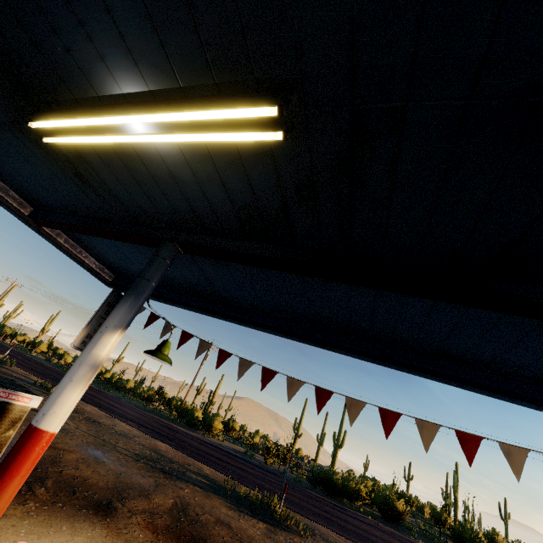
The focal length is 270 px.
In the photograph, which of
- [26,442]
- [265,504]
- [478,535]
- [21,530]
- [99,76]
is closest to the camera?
[99,76]

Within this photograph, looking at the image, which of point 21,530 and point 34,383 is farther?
point 34,383

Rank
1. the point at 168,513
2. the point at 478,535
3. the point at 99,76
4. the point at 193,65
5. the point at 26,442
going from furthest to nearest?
1. the point at 478,535
2. the point at 168,513
3. the point at 26,442
4. the point at 99,76
5. the point at 193,65

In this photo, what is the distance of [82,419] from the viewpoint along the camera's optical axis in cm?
1102

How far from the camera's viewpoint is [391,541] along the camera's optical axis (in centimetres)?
1179

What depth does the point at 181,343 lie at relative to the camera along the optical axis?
18.5 ft

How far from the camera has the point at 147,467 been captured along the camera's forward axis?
8.51 m

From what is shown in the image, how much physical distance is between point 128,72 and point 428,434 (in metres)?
5.43

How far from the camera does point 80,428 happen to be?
31.8ft

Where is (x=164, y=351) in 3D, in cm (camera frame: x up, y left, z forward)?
(-124, 166, 420)

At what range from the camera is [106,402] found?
18.0m

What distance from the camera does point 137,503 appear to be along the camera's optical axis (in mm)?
5840

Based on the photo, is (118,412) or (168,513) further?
(118,412)

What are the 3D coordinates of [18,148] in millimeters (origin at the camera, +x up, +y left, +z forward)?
(1712, 3513, 3766)

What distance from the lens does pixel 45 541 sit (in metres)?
3.80

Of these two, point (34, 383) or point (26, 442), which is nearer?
point (26, 442)

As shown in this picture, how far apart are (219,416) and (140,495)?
50316 millimetres

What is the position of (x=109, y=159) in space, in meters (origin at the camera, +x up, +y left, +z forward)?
(1.34, 1.93, 3.23)

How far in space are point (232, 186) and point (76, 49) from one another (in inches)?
63.7

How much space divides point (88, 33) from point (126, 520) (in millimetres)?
7139

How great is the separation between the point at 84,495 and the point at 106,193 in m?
5.86

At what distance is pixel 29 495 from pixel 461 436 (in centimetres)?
698

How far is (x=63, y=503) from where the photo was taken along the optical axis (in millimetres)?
4809
